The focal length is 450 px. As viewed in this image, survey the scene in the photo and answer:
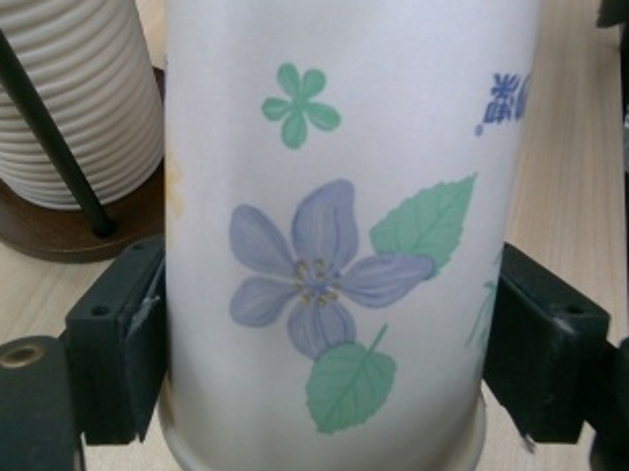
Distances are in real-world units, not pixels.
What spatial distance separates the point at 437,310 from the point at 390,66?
2.9 cm

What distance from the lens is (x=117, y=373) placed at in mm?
60

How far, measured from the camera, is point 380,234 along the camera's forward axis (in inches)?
2.00

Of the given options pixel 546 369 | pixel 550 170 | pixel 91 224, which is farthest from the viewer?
pixel 550 170

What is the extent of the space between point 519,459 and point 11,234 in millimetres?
206

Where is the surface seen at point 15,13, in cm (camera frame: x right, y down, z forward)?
(-7.2, -5.4, 10.0)

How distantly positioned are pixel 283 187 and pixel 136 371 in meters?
0.04

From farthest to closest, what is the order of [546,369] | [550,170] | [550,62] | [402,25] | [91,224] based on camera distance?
[550,62] > [550,170] > [91,224] > [546,369] > [402,25]

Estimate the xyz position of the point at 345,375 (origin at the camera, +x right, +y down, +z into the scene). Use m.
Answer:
(0.004, 0.017, 0.056)

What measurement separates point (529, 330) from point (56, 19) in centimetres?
12.6

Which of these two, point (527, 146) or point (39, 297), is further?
point (527, 146)

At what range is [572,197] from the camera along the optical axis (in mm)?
230

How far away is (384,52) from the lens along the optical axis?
44 millimetres

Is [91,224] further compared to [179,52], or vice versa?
[91,224]

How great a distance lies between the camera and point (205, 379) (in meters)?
0.06

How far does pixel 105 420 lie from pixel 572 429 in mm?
68

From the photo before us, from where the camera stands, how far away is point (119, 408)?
6.2cm

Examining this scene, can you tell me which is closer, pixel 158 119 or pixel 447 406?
pixel 447 406

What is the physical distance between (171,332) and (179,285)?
11 mm

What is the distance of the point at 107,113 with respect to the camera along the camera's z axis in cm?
14.1

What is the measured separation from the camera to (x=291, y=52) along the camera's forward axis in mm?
44

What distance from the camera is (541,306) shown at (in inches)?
2.62

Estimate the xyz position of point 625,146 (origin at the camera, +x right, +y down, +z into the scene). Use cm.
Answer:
(81.5, -23.5, 124.2)
